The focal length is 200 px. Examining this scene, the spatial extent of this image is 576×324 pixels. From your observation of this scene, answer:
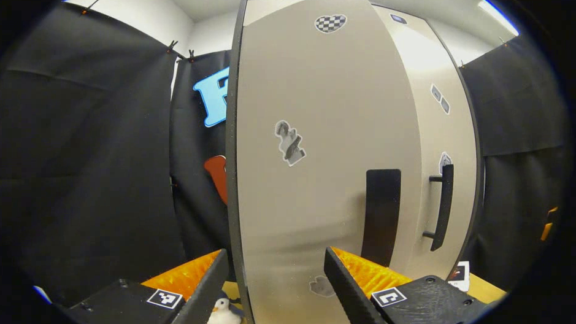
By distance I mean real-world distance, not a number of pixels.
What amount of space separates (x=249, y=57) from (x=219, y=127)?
691 millimetres

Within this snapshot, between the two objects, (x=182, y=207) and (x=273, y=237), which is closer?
(x=273, y=237)

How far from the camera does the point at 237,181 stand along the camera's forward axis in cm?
30.8

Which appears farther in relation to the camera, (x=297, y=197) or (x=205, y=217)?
(x=205, y=217)

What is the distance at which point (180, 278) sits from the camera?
0.08 meters

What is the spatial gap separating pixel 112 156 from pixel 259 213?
70.7 cm

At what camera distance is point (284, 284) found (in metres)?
0.26

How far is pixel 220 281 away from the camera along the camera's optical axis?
107mm

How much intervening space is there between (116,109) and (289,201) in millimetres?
814

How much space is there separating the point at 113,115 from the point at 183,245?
0.83 metres

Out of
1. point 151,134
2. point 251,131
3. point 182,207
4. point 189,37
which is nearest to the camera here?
point 251,131

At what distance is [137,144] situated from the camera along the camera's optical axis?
26.46 inches

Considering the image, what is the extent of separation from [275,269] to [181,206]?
842 millimetres

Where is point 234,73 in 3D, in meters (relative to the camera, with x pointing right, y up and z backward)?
(-0.094, 0.183, -0.313)

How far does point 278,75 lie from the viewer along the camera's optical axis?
263 millimetres

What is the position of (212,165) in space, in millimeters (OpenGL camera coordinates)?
(-380, -19, -938)

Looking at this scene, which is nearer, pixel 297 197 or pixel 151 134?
pixel 297 197

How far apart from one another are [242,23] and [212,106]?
67.7 centimetres

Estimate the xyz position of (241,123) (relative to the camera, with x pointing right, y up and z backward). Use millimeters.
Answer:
(-74, 70, -304)

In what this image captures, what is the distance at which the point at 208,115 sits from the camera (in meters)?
0.93

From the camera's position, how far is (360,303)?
6.6 cm

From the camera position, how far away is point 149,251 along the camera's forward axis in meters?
0.64

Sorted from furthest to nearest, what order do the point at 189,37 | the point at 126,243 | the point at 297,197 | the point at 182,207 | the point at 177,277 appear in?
the point at 189,37
the point at 182,207
the point at 126,243
the point at 297,197
the point at 177,277
